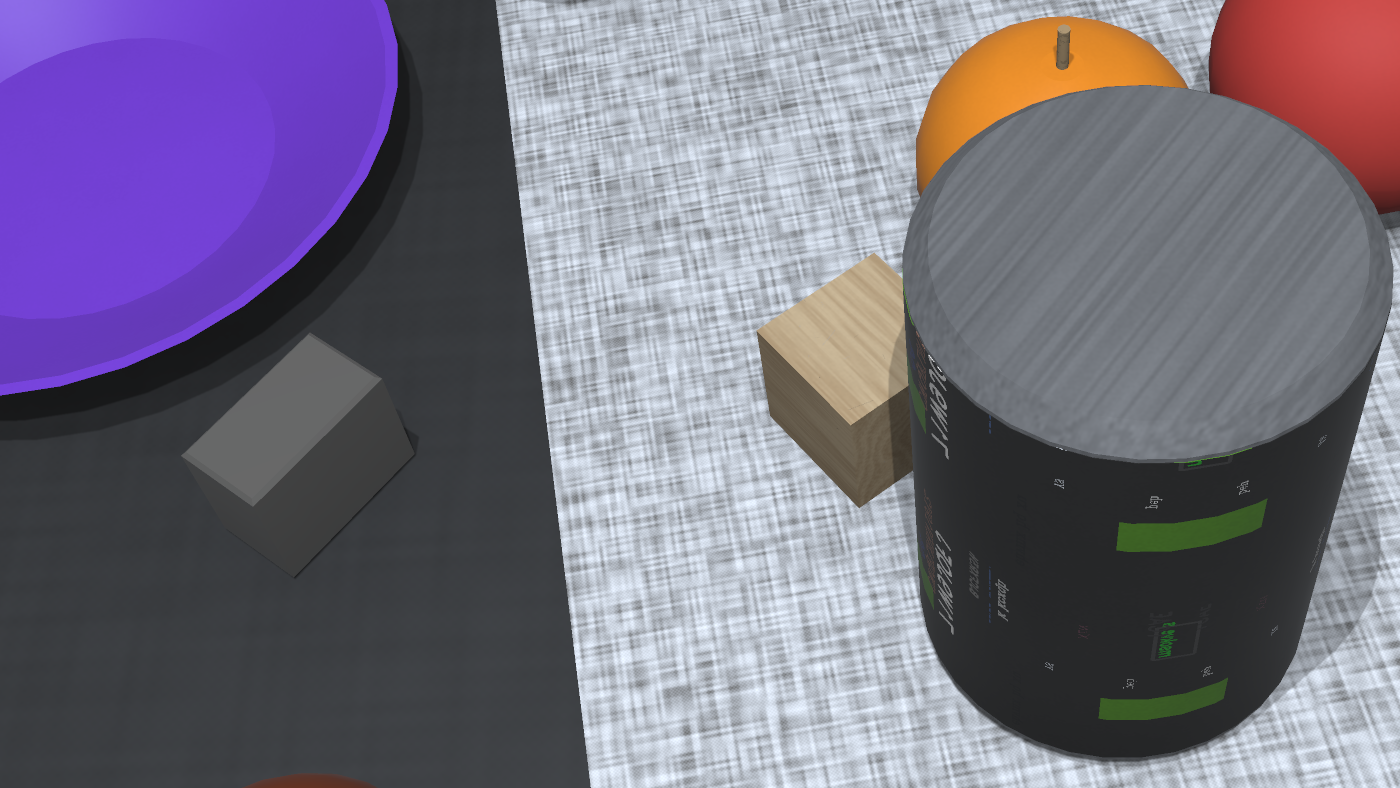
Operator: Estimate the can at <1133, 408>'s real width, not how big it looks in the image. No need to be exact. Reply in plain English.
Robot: The can at <1133, 408> has a width of 0.07 meters.
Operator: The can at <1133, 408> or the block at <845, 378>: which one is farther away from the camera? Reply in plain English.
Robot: Of the can at <1133, 408> and the block at <845, 378>, the more remote from the camera is the block.
